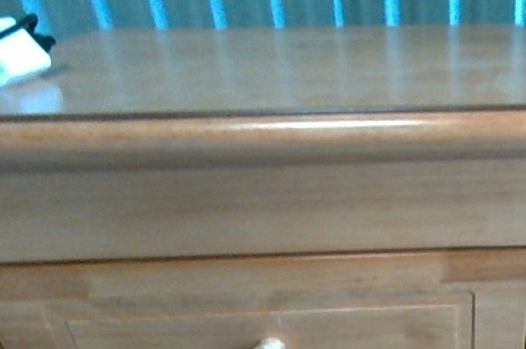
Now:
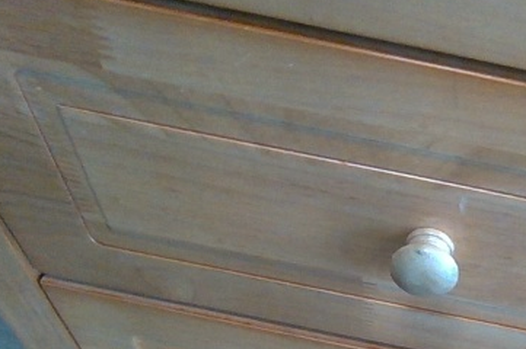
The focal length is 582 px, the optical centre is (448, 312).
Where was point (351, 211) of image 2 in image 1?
[225, 339]
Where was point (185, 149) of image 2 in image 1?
[133, 327]
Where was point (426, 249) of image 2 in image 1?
[264, 346]
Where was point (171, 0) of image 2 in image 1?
[120, 260]
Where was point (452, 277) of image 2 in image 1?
out of view
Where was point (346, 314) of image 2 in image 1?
out of view
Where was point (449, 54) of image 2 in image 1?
[247, 254]
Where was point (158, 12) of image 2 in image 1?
[114, 266]
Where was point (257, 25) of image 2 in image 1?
[160, 261]
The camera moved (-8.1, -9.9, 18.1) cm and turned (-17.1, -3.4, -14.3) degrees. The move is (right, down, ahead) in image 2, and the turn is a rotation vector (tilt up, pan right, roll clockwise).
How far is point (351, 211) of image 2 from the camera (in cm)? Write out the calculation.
Match in image 1: (225, 339)
Lens distortion: small
With the camera's turn undone = (225, 339) rotated by (17.1, 3.4, 14.3) degrees = (277, 111)
Disparity in y = 111 - 211 = -100 px
Pixels from centre = 111 - 312 = -201 px
Depth = (focal length × move down - pixels from centre × move ahead) / disparity = (582 × (-9.9) - (-201) × 18.1) / (-100) = (-5761.8 - (-3638.1)) / (-100) = -2123.7 / (-100) = 21.2 cm
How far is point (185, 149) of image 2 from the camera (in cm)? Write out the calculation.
Match in image 1: (133, 327)
Lens distortion: small
With the camera's turn undone = (133, 327) rotated by (17.1, 3.4, 14.3) degrees = (188, 75)
Disparity in y = 75 - 149 = -74 px
Pixels from centre = 75 - 312 = -237 px
Depth = (focal length × move down - pixels from centre × move ahead) / disparity = (582 × (-9.9) - (-237) × 18.1) / (-74) = (-5761.8 - (-4289.7)) / (-74) = -1472.1 / (-74) = 19.9 cm
